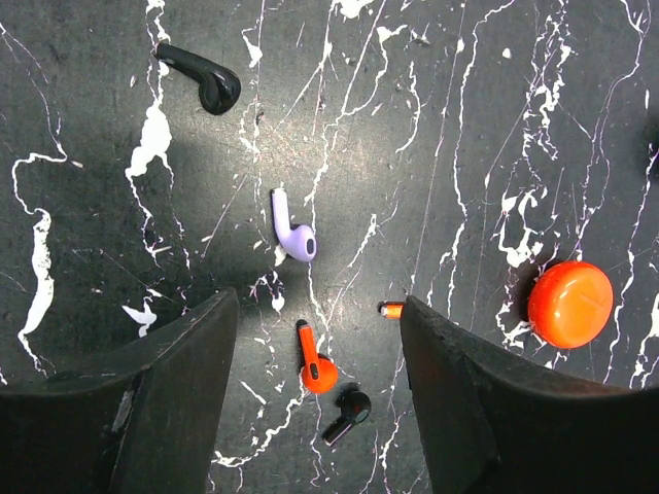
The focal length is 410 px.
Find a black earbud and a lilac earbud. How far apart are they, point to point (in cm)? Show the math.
Black earbud: at (218, 82), depth ≈ 14.7 cm
Lilac earbud: at (299, 242), depth ≈ 16.7 cm
Difference in the image plane ≈ 6.5 cm
Depth difference = 16.7 - 14.7 = 2.0 cm
Distance = sqrt(difference in the image plane^2 + depth difference^2) = sqrt(6.5^2 + 2.0^2) = 6.8 cm
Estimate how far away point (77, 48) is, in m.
0.141
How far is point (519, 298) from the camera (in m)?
0.228
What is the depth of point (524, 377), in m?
0.074
